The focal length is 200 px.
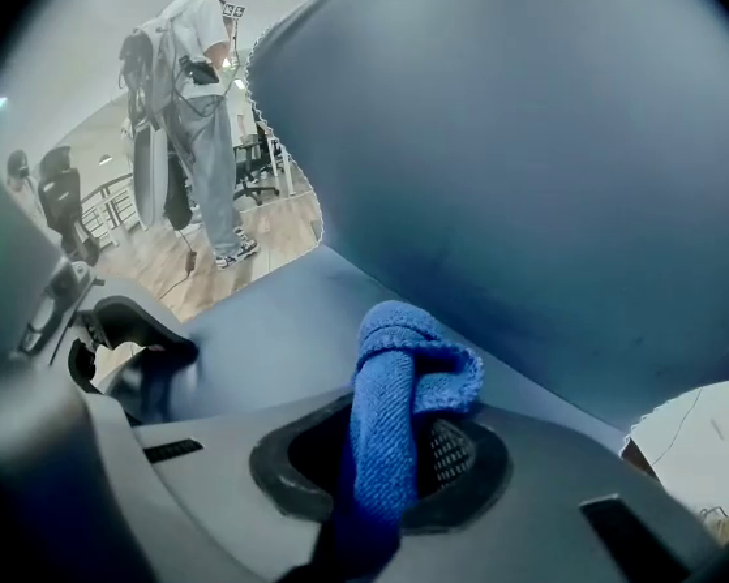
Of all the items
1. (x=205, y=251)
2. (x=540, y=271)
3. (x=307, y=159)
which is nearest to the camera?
(x=540, y=271)

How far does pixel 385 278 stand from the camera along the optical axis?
0.191 metres

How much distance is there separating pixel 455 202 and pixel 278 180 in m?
2.923

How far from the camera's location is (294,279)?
0.217 metres

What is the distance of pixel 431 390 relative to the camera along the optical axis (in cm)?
7.2

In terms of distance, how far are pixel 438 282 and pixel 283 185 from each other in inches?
103.37

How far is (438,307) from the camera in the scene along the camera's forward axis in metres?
0.152

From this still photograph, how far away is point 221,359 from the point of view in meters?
0.152

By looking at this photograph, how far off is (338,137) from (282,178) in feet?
9.376

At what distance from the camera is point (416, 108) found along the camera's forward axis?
0.287 feet

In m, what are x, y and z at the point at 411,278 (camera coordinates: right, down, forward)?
(0.040, -0.011, 0.163)

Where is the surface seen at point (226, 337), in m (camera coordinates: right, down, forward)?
(-0.133, 0.043, 0.169)

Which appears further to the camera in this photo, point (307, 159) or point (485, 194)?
point (307, 159)

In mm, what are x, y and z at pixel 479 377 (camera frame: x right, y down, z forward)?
(49, 38, 73)

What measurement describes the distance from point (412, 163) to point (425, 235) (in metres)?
0.050

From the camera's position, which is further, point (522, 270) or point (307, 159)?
point (307, 159)

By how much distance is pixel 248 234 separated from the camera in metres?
1.326

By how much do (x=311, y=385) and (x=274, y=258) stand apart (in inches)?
42.13

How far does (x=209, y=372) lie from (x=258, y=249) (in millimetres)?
1172

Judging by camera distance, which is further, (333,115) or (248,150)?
(248,150)

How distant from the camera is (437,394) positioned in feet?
0.231

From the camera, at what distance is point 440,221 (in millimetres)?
118

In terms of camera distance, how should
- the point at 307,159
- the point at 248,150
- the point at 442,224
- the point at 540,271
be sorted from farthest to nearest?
the point at 248,150
the point at 307,159
the point at 442,224
the point at 540,271
